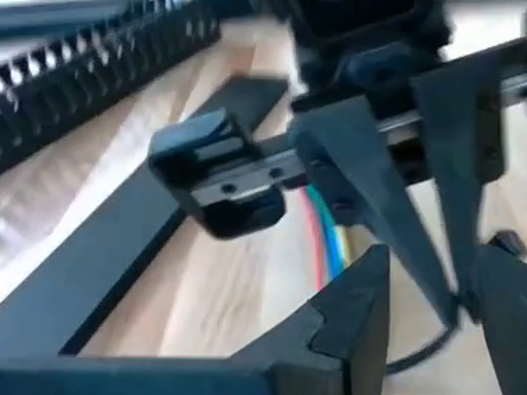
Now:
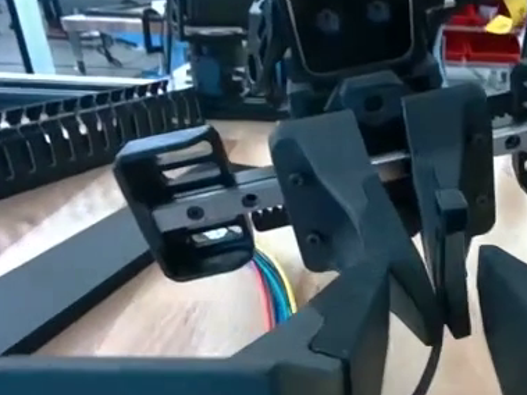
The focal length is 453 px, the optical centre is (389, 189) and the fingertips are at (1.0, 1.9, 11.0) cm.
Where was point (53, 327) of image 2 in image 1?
[128, 278]
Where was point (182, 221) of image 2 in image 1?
[218, 196]
